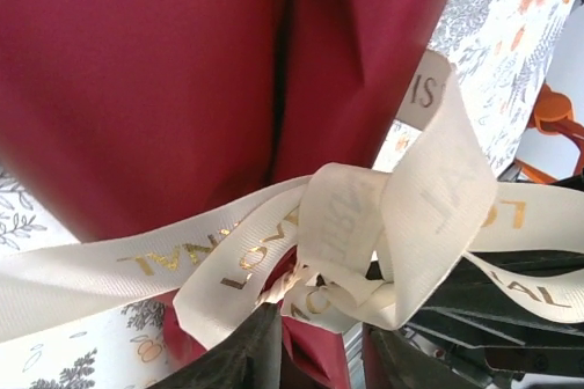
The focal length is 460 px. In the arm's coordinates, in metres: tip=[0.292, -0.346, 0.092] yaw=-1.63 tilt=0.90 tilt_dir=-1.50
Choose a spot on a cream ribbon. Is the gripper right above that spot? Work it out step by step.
Cream ribbon: pixel (350, 251)
Going straight down, the gripper lands at: (320, 315)
Error right in the image: about 0.005 m
Error up in the image: about 0.029 m
Image right, in the arm's axes = (cos(yaw), sin(yaw)) = (cos(-1.63), sin(-1.63)) = (-0.059, -0.998)
Image up, in the arm's axes = (-sin(yaw), cos(yaw)) = (0.998, -0.059)
Move = error right * image right + error up * image up = 0.005 * (-0.059, -0.998) + 0.029 * (0.998, -0.059) = (0.029, -0.007) m
Target = tip + move = (0.292, -0.346) + (0.029, -0.007) = (0.321, -0.353) m
Distance to move = sqrt(0.029^2 + (-0.007)^2) = 0.030 m
Lined up (within 0.02 m)? 0.030 >= 0.02, so no
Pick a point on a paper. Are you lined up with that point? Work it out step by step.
Paper: pixel (159, 96)
Going straight down, the gripper lands at: (320, 315)
Error right in the image: about -0.016 m
Error up in the image: about 0.071 m
Image right, in the arm's axes = (cos(yaw), sin(yaw)) = (cos(-1.63), sin(-1.63)) = (-0.059, -0.998)
Image up, in the arm's axes = (-sin(yaw), cos(yaw)) = (0.998, -0.059)
Move = error right * image right + error up * image up = -0.016 * (-0.059, -0.998) + 0.071 * (0.998, -0.059) = (0.072, 0.012) m
Target = tip + move = (0.292, -0.346) + (0.072, 0.012) = (0.364, -0.334) m
Distance to move = sqrt(0.072^2 + 0.012^2) = 0.073 m
Lined up (within 0.02 m)? 0.073 >= 0.02, so no
